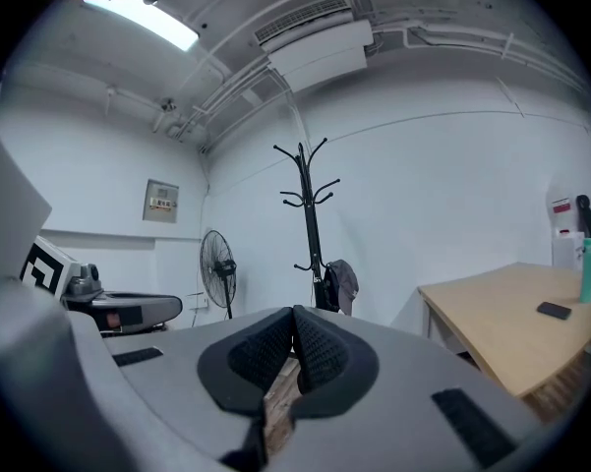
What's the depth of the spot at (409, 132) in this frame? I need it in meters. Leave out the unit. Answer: 1.038
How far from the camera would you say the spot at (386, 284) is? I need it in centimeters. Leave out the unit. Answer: 110.1
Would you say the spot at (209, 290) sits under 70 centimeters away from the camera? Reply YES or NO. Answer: NO
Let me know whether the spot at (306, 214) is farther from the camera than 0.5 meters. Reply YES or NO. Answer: YES
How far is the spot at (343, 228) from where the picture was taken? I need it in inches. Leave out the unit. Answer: 51.6
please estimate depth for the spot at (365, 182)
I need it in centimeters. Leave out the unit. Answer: 123.9
